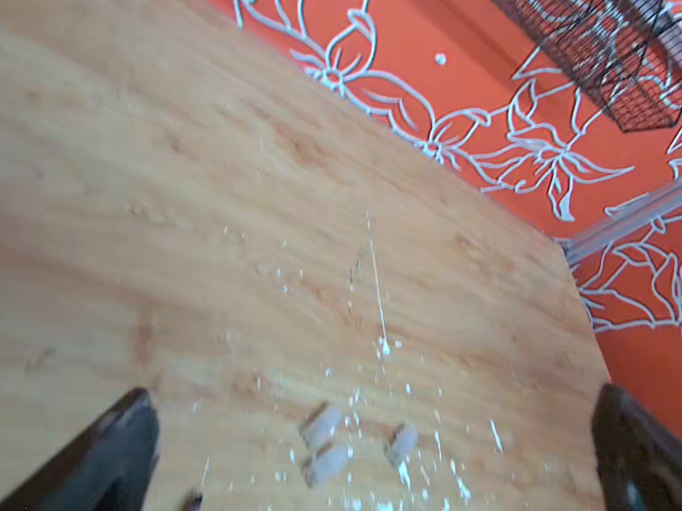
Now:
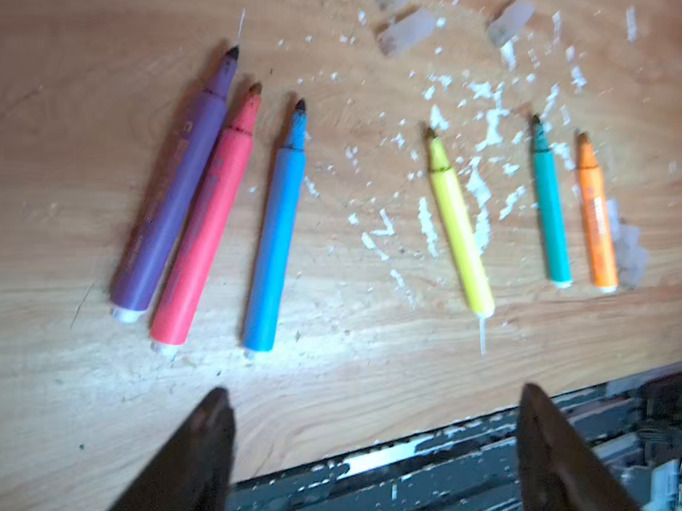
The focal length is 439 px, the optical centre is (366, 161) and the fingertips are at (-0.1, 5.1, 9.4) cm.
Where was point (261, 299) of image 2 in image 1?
out of view
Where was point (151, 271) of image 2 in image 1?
out of view
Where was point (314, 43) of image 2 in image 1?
[256, 483]
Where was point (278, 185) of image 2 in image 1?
out of view
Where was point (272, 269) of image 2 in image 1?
out of view
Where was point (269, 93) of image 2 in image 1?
out of view
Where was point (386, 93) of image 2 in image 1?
out of view
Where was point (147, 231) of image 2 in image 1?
out of view
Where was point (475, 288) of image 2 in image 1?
out of view
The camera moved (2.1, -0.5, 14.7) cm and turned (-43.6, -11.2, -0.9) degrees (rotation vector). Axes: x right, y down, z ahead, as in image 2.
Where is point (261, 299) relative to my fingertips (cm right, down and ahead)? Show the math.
Match in image 1: out of view, so can't triangulate
Estimated depth ≈ 21.8 cm
Right of the camera ≈ -5.3 cm
Down from the camera ≈ 6.5 cm
From the fingertips = (right, down, depth) − fingertips = (-5.3, 6.5, 21.8) − (-0.1, 5.1, 9.4) = (-5.2, 1.4, 12.4) cm
Would closing now pinch that exact spot? no
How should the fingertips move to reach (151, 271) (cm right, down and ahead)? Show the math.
Match in image 1: out of view, so can't triangulate
Estimated depth ≈ 19.0 cm
Right of the camera ≈ -9.4 cm
Down from the camera ≈ 4.5 cm
From the fingertips = (right, down, depth) − fingertips = (-9.4, 4.5, 19.0) − (-0.1, 5.1, 9.4) = (-9.3, -0.6, 9.6) cm
Would closing now pinch that exact spot? no
